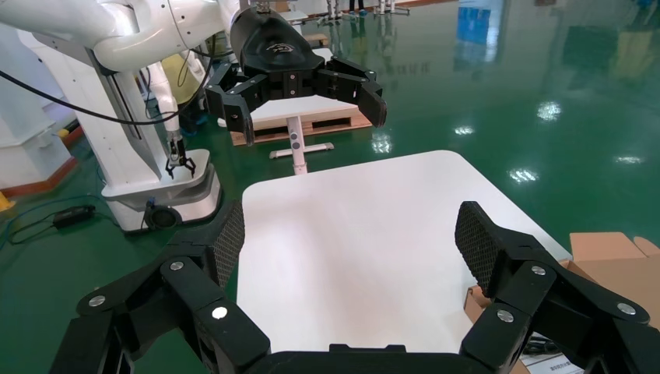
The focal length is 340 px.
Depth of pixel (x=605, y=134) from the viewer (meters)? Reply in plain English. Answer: 2.16 meters or so.
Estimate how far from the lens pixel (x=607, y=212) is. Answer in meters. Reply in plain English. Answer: Roughly 1.58 meters from the viewpoint.
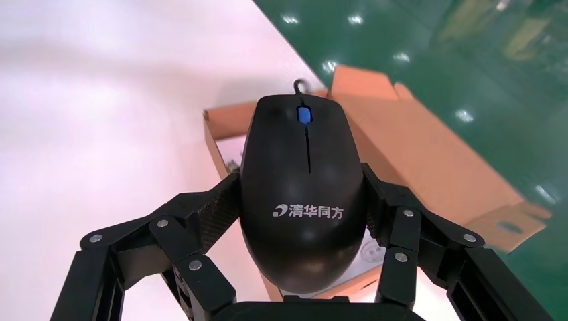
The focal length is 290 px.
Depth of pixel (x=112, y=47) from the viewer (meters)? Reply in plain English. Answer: 0.50 meters or so.
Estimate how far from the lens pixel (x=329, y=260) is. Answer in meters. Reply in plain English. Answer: Roughly 0.12 meters from the viewpoint.
